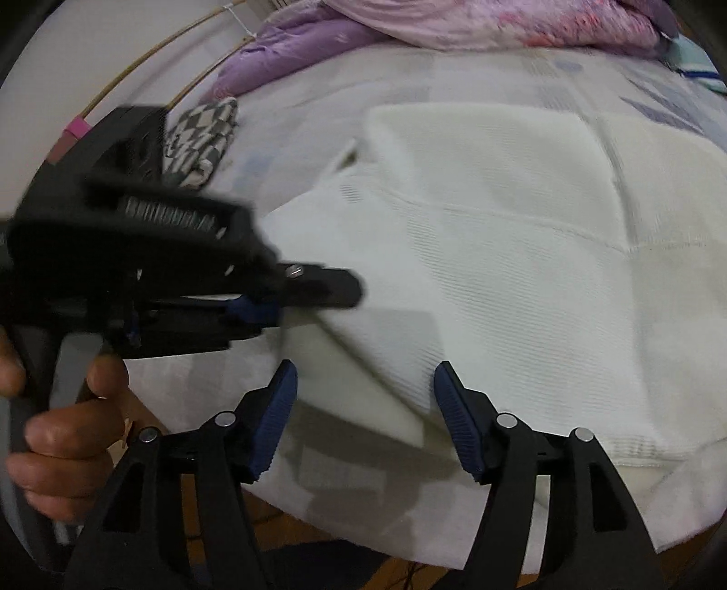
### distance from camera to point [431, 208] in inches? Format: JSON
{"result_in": 9.2}

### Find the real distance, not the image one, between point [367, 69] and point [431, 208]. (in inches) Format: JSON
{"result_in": 19.0}

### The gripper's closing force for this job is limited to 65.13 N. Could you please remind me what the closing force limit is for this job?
65.13 N

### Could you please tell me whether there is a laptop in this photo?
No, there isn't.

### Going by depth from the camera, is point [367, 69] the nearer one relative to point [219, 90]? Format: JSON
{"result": true}

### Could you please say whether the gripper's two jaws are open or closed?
The gripper's two jaws are open.

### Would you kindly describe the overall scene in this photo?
A hand holds a dark gripper device above what looks like a bed, with its two jaws reaching into view. A large piece of white fabric lies on top of a pale patterned sheet. Purple and pink floral fabrics are bunched at the far end, and a checkered cloth sits off to the left.

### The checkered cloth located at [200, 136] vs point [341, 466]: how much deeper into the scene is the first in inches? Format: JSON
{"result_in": 10.0}

